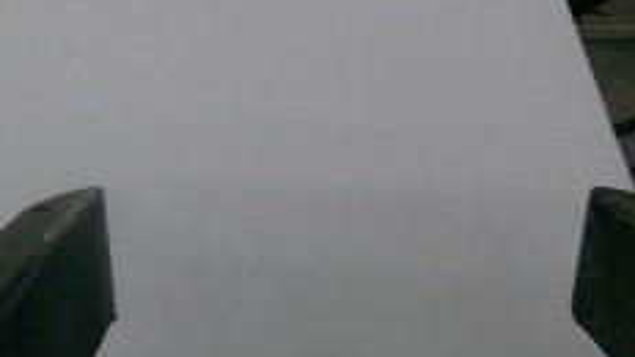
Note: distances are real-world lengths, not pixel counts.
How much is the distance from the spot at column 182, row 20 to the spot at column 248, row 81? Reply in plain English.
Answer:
They're about 44 mm apart.
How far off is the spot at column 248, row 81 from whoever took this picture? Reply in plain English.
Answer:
198 mm or so.
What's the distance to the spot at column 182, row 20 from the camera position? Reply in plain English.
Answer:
Around 221 mm.
